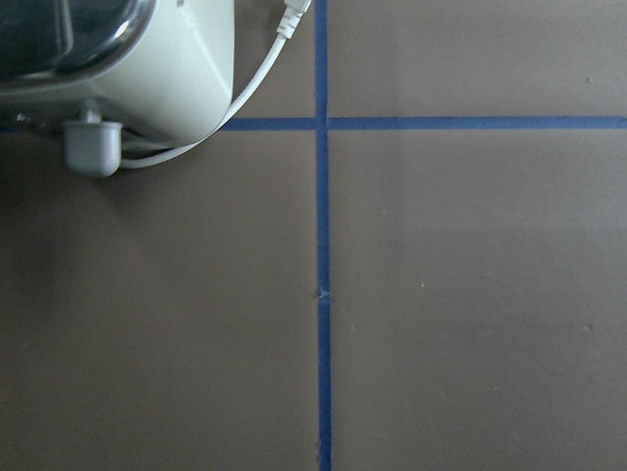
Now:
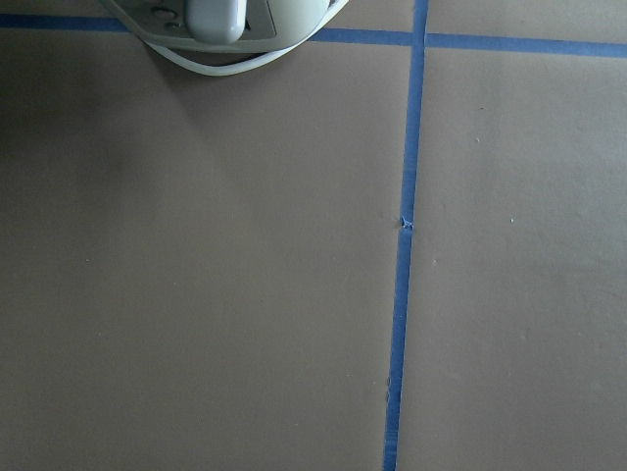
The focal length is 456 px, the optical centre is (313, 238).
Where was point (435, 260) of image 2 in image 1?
[353, 327]
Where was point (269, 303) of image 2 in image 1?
[198, 379]
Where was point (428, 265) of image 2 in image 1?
[347, 332]
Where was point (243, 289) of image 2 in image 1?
[172, 367]
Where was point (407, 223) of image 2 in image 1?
[324, 293]
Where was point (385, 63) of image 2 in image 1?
[292, 147]
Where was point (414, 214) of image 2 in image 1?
[330, 284]
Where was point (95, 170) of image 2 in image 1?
[26, 262]
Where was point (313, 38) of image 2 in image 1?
[223, 129]
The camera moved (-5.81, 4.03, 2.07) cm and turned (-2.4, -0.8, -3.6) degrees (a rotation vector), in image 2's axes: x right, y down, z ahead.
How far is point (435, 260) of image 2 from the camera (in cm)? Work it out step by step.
Same point in image 1: (353, 327)
Lens distortion: small
Corrected for the turn = (353, 327) rotated by (2.4, 0.8, 3.6) degrees = (354, 310)
Shift in x = 354 - 435 = -81 px
Pixels from centre = 354 - 313 = 41 px
Depth = (focal length · move right - pixels from centre · move ahead) / shift = (456 · (-5.81) - 41 · 2.07) / (-81) = (-2649.36 - 84.87) / (-81) = -2734.23 / (-81) = 33.8 cm
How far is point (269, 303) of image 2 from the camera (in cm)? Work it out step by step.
Same point in image 1: (198, 379)
Lens distortion: small
Corrected for the turn = (198, 379) rotated by (2.4, 0.8, 3.6) degrees = (198, 351)
Shift in x = 198 - 269 = -71 px
Pixels from centre = 198 - 313 = -115 px
Depth = (focal length · move right - pixels from centre · move ahead) / shift = (456 · (-5.81) - (-115) · 2.07) / (-71) = (-2649.36 - (-238.05)) / (-71) = -2411.31 / (-71) = 34.0 cm
